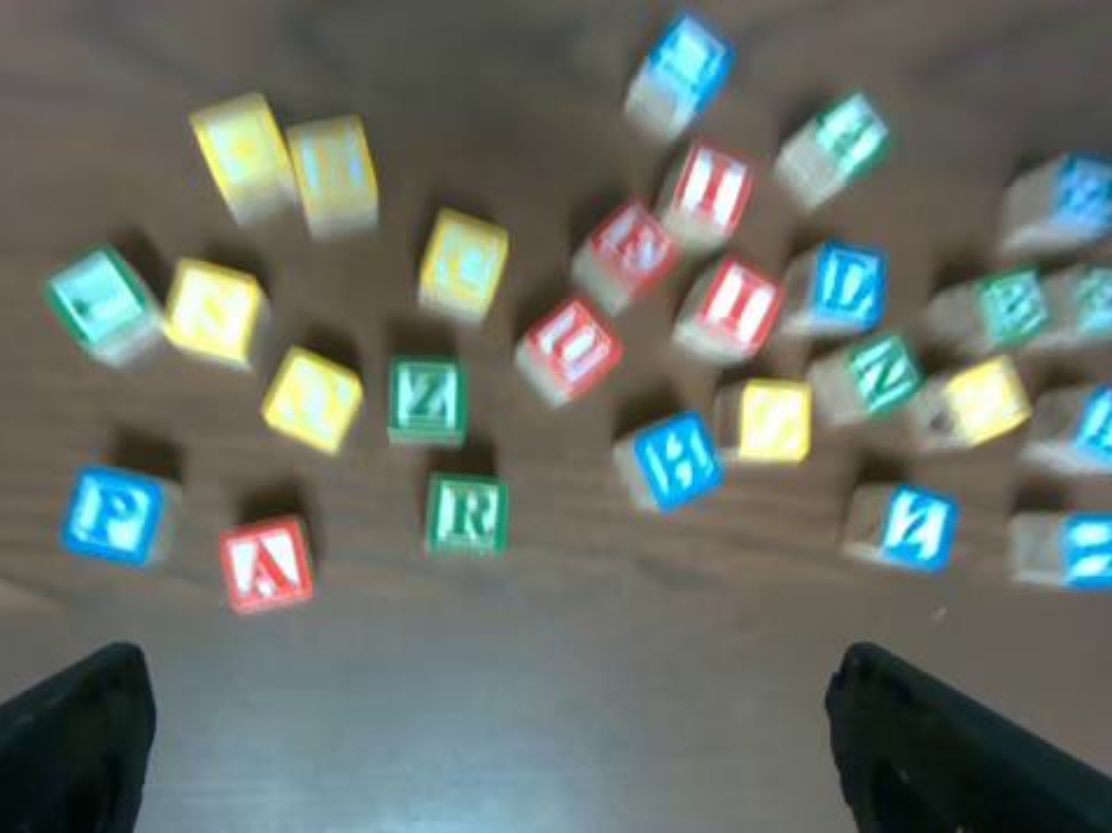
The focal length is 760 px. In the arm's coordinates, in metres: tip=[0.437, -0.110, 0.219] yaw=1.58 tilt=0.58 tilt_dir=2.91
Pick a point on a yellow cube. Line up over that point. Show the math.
Yellow cube: at (311, 404)
Going straight down, the gripper lands at: (398, 558)
Error right in the image ≈ -0.035 m
Error up in the image ≈ 0.060 m
Image right, in the arm's axes = (cos(yaw), sin(yaw)) = (cos(1.58), sin(1.58)) = (-0.009, 1.000)
Image up, in the arm's axes = (-sin(yaw), cos(yaw)) = (-1.000, -0.009)
Move = error right × image right + error up × image up = -0.035 × (-0.009, 1.000) + 0.060 × (-1.000, -0.009) = (-0.060, -0.036) m
Target = tip + move = (0.437, -0.110) + (-0.060, -0.036) = (0.377, -0.146) m
Length of the move = √((-0.060)² + (-0.036)²) = 0.070 m
Lined up before the move (within 0.02 m)? 0.070 ≥ 0.02, so no
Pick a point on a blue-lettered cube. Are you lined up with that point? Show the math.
Blue-lettered cube: at (120, 512)
Going straight down, the gripper lands at: (398, 558)
Error right in the image ≈ -0.104 m
Error up in the image ≈ 0.019 m
Image right, in the arm's axes = (cos(yaw), sin(yaw)) = (cos(1.58), sin(1.58)) = (-0.009, 1.000)
Image up, in the arm's axes = (-sin(yaw), cos(yaw)) = (-1.000, -0.009)
Move = error right × image right + error up × image up = -0.104 × (-0.009, 1.000) + 0.019 × (-1.000, -0.009) = (-0.018, -0.104) m
Target = tip + move = (0.437, -0.110) + (-0.018, -0.104) = (0.419, -0.214) m
Length of the move = √((-0.018)² + (-0.104)²) = 0.106 m
Lined up (within 0.02 m)? 0.106 ≥ 0.02, so no
